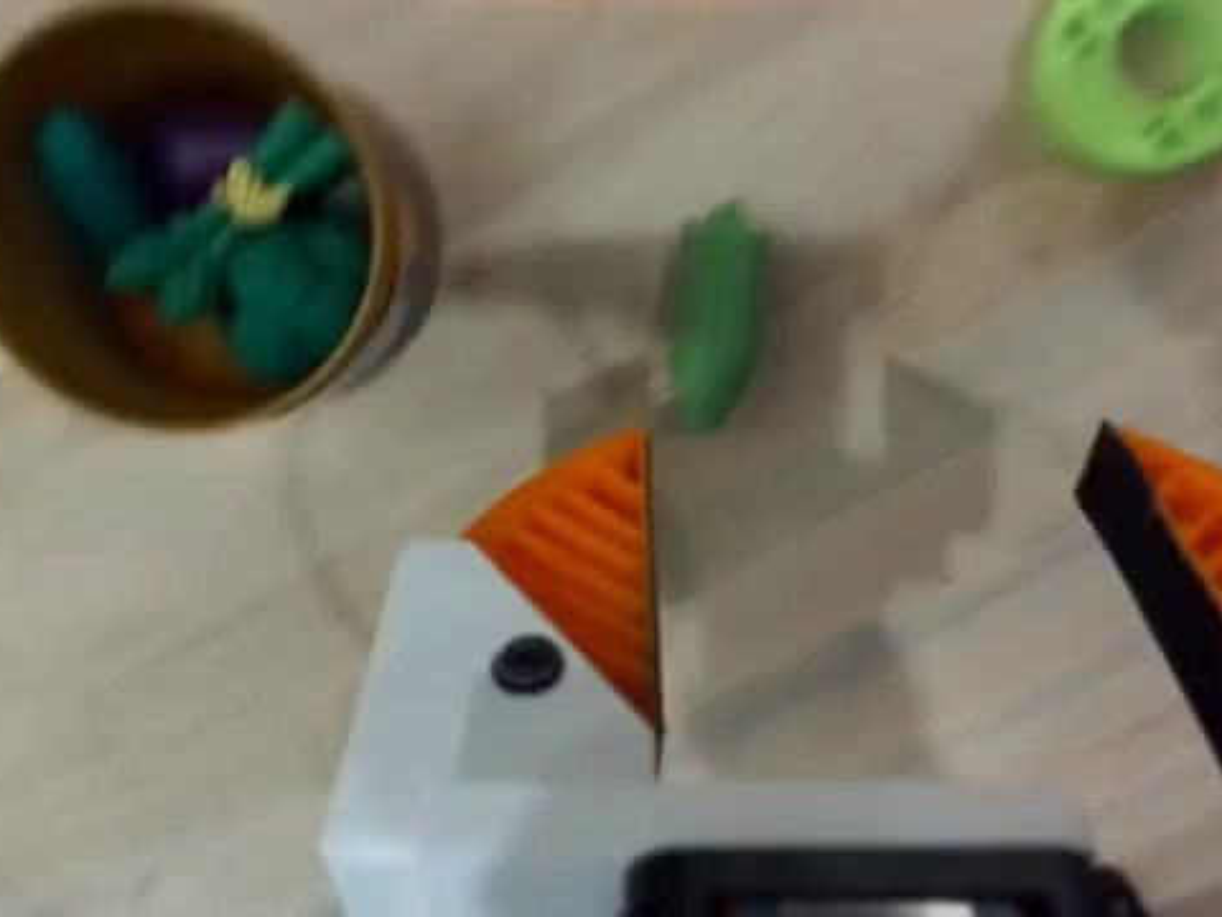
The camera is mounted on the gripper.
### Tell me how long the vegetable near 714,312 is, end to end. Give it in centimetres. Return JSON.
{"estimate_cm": 9.2}

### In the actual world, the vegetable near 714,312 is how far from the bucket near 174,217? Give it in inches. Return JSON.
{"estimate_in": 8.4}

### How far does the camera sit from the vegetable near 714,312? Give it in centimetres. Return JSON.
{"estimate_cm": 36.0}

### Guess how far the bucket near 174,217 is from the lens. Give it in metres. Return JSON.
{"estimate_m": 0.359}

